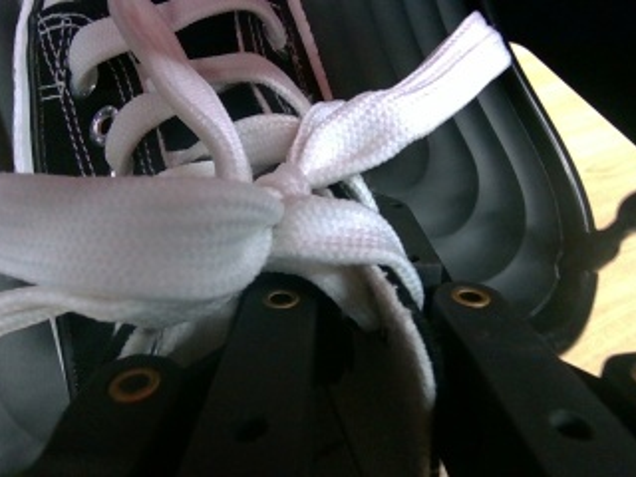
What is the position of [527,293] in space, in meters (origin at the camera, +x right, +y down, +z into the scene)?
(0.096, 0.025, 0.198)

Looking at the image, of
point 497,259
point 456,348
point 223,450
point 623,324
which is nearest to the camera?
point 223,450

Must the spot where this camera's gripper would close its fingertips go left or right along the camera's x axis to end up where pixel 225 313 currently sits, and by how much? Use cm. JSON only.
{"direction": "left", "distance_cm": 2.2}

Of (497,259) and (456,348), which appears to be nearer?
(456,348)

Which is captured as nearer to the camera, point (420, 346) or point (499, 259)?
point (420, 346)

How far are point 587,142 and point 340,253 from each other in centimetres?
42.0

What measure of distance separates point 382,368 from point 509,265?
0.486ft

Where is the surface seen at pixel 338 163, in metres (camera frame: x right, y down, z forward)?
(0.004, -0.015, 0.089)

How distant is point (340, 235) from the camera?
0.256ft

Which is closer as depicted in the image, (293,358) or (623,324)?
(293,358)

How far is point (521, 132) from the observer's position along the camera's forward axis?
0.695 feet

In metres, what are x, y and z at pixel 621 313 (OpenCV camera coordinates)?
(0.221, 0.054, 0.313)

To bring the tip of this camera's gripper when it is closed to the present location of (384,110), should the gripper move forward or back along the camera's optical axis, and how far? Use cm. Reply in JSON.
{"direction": "back", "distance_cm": 1.9}

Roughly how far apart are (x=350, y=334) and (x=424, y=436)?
2.2 centimetres

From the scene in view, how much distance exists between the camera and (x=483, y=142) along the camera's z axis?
0.212 m

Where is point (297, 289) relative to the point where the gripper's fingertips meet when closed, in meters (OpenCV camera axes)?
(-0.009, 0.014, -0.026)

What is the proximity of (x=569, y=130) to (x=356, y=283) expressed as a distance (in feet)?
1.349

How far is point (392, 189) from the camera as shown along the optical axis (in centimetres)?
20.7

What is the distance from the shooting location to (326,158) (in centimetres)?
8.9

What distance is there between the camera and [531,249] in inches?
8.03

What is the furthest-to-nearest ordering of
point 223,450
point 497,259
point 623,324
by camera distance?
point 623,324 → point 497,259 → point 223,450

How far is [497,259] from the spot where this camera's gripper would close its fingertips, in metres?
0.125

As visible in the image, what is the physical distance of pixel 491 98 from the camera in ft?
0.705

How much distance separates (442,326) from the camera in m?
0.074

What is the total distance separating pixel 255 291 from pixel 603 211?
14.96 inches

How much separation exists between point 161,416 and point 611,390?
6.1cm

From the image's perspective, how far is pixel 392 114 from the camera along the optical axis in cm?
8.9
